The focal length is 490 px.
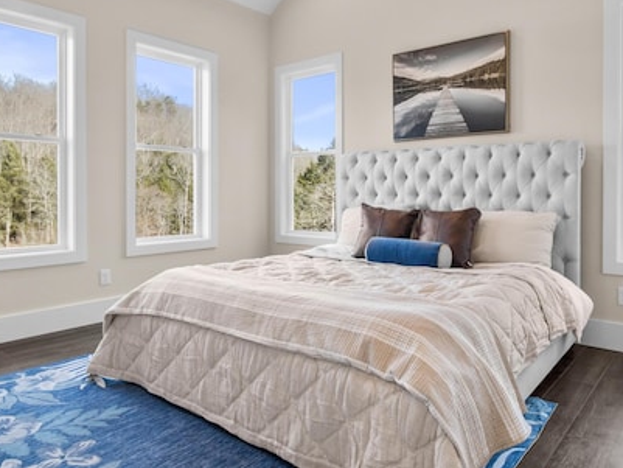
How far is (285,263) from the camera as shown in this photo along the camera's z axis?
308 cm

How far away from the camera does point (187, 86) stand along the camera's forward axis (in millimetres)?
4675

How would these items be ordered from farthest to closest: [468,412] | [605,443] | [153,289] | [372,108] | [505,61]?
[372,108], [505,61], [153,289], [605,443], [468,412]

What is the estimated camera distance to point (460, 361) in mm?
1658

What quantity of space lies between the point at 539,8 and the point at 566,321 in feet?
7.36

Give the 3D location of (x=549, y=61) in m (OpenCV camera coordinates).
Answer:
(1.70, -1.24, 3.41)

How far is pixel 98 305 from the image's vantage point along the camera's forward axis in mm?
4075

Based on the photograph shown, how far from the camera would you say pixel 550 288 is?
265 cm

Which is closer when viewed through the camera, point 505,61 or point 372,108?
point 505,61

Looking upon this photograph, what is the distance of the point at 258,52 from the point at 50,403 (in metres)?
3.83

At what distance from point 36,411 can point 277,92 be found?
12.2ft

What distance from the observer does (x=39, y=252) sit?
12.3ft

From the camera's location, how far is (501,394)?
5.65 ft

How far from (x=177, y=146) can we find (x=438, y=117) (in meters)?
2.38

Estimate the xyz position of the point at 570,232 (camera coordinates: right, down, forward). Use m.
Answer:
(1.75, -0.02, 3.27)

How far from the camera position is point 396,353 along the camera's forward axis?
5.39 ft

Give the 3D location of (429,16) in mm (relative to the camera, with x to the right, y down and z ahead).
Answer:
(992, -1828, 3994)

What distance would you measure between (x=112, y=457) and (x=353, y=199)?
2920 millimetres

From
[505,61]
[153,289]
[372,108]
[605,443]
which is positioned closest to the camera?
[605,443]

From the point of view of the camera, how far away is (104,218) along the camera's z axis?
4.05m

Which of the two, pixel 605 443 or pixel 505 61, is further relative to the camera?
pixel 505 61

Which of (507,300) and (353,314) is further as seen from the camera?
(507,300)

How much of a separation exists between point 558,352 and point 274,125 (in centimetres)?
351
